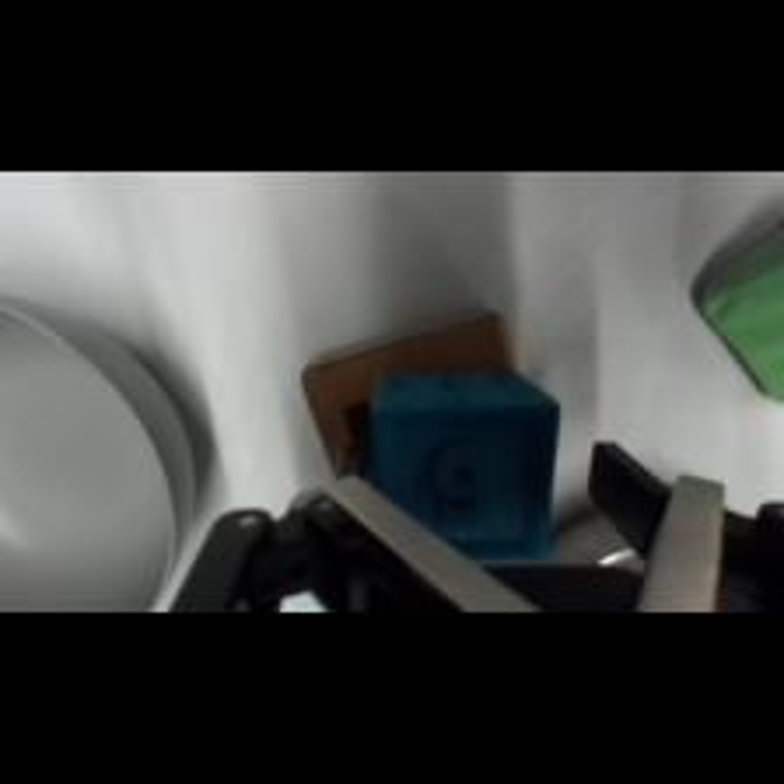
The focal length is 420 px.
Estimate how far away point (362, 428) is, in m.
0.18
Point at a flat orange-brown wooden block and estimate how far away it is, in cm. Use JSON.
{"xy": [418, 351], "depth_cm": 17.1}
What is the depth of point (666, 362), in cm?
20.9
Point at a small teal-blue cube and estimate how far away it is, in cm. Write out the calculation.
Pixel: (463, 460)
Edge pixels: (372, 465), (551, 465)
Apparent span = 551 − 372 = 179 px
Actual span ≈ 5.8 cm
Depth = focal length × actual span ÷ apparent span = 420 × 5.8 ÷ 179 = 13.6 cm
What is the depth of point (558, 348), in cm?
20.9
